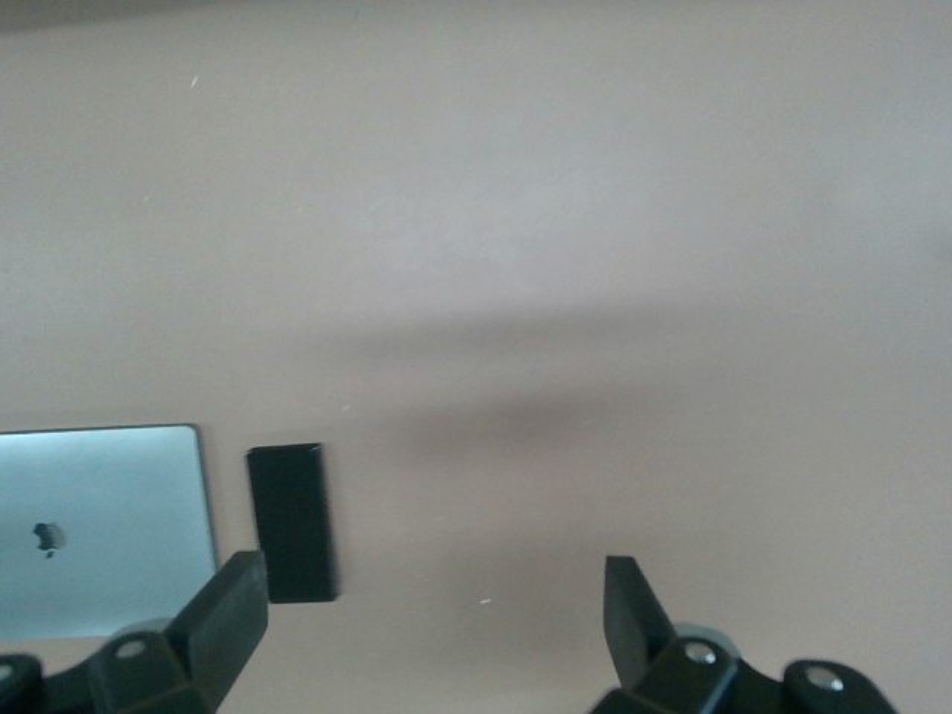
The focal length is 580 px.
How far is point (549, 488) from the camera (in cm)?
54.3
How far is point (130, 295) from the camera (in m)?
0.522
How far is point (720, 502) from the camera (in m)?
0.542
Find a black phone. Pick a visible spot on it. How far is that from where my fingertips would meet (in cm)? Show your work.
Where the fingertips would meet: at (441, 568), depth ≈ 16.4 cm
Black phone: at (289, 487), depth ≈ 53.9 cm
Forward = object depth - fingertip depth = 53.9 - 16.4 = 37.5 cm
Right of the fingertips ≈ -16.8 cm
Down from the fingertips ≈ 6.0 cm
Distance = √(forward² + right² + down²) = √(37.5² + (-16.8)² + 6.0²) = 41.5 cm
